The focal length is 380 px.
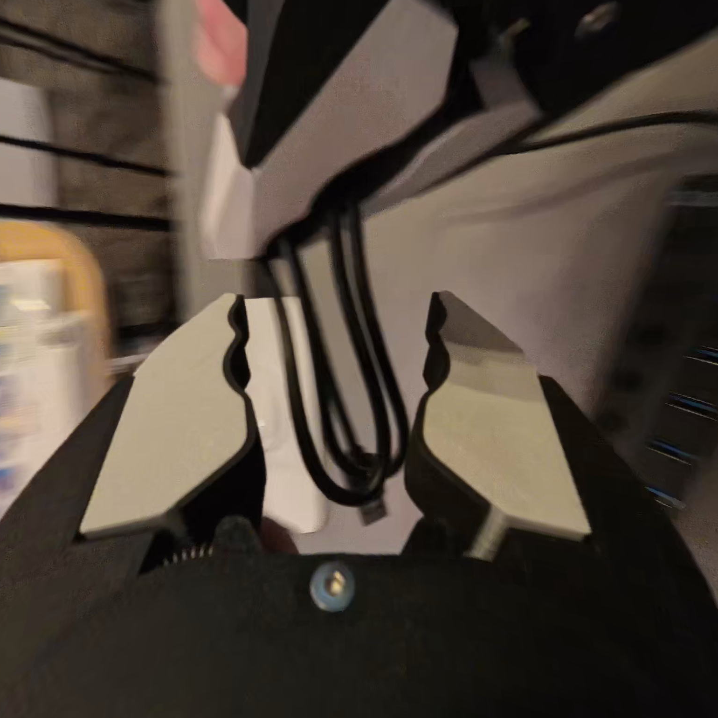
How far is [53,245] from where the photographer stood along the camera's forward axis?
0.731ft

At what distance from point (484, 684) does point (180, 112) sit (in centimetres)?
54.0

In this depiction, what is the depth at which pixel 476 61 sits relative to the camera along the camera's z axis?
74 millimetres

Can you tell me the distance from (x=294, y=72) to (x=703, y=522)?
25.2cm

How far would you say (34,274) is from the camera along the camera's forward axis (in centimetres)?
21.7

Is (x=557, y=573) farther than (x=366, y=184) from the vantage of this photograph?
No

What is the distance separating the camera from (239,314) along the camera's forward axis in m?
0.12

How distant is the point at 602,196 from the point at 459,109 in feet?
0.50

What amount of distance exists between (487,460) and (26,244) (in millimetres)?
292

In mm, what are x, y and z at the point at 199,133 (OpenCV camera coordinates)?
(-181, -256, 390)

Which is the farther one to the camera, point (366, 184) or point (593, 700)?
point (366, 184)

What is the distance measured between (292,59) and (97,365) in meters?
0.25

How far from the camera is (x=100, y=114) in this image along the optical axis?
248.1 cm

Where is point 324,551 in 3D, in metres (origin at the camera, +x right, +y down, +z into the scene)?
(-0.035, 0.177, 0.371)

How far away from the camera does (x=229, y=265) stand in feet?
1.29

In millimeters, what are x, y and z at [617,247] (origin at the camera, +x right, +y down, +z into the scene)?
(127, -57, 190)

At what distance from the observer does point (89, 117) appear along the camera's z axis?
2.60m

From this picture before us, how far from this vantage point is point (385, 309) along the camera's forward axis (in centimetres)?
28.0

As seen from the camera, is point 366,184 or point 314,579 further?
point 366,184

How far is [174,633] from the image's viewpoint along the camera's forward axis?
4.7 cm

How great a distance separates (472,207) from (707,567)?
214 millimetres
